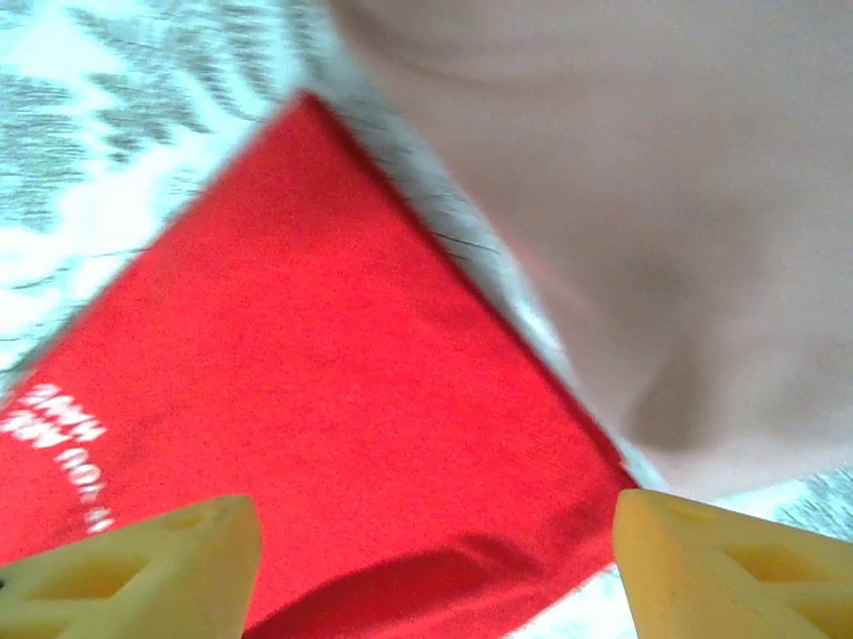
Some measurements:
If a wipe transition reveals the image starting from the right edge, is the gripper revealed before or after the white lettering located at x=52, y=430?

before

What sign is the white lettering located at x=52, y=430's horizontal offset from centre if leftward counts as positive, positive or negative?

positive

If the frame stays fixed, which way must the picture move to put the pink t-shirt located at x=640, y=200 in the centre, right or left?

left

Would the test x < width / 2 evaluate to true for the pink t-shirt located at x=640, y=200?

no

